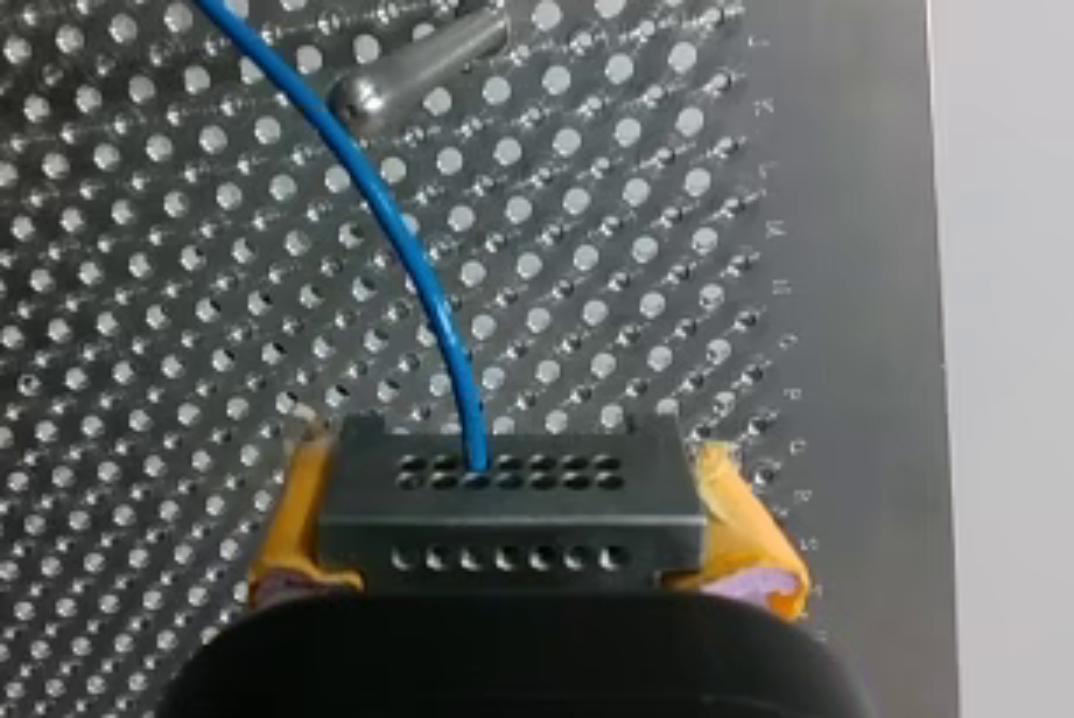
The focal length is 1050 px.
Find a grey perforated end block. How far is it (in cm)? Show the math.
Position in the image: (582, 509)
Edge pixels: (323, 504), (701, 504)
Size in pixels = 701 - 323 = 378 px
Real size ≈ 4.0 cm
Distance from the camera = focal length · real size / size in pixels = 1050 · 4.0 / 378 = 11.1 cm
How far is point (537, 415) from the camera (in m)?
0.38
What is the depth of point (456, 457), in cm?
11.9
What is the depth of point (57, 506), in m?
0.43
